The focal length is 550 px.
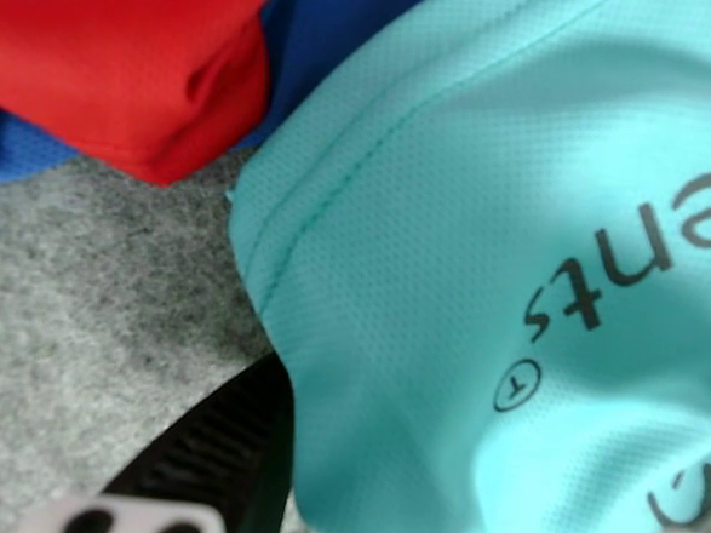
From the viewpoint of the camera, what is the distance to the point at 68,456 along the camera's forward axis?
111 mm

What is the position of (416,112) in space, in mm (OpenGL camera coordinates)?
(10, 25, -90)

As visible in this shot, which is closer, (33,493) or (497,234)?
(497,234)

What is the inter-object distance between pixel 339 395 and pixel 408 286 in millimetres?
23

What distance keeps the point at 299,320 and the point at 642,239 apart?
0.198 ft

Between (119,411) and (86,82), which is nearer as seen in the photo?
(86,82)

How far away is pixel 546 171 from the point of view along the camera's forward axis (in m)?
0.089

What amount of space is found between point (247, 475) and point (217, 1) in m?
0.073

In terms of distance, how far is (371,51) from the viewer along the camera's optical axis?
3.69 inches

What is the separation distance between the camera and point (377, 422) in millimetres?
93

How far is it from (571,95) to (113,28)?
7.1cm

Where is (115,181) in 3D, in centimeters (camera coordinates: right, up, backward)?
(-4.7, 1.7, -10.7)

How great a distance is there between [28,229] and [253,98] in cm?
5.1

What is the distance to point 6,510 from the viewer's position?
11.0 cm

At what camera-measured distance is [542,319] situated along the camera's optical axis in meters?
0.094

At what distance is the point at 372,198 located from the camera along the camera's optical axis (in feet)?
0.296

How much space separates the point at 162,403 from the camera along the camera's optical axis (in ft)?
0.374

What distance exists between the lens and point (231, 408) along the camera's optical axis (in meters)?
0.098

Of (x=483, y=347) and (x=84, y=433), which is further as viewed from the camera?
(x=84, y=433)

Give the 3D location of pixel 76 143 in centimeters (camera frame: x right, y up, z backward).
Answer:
(-4.4, 2.0, -8.7)

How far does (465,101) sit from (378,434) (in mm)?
57
